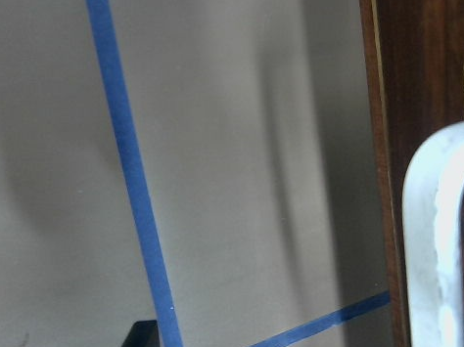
<question>how much to move the arm left or right and up or down so it lines up with the cream handle at (x=433, y=251)
Options: right: 1.4 in / up: 1.5 in | right: 1.4 in / down: 1.5 in | left: 1.4 in / down: 1.5 in | left: 1.4 in / up: 1.5 in</question>
<answer>right: 1.4 in / up: 1.5 in</answer>
<question>Checking: how far is the cream handle at (x=433, y=251) from my camera right now?
Options: 3.3 in | 5.0 in | 7.4 in</question>
<answer>5.0 in</answer>
